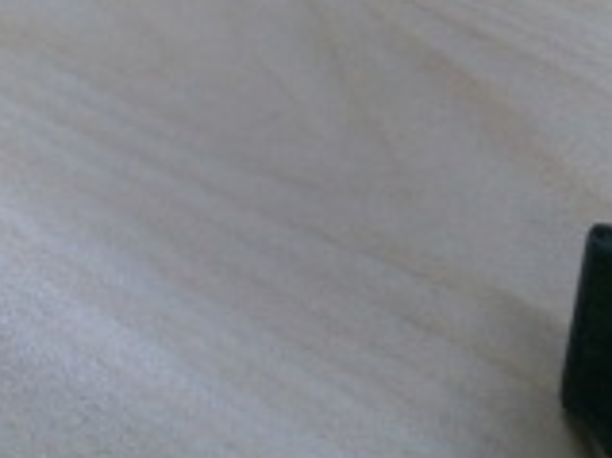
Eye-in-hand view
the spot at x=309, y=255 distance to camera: 11cm.
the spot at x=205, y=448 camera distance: 10cm.
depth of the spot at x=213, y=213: 11cm.
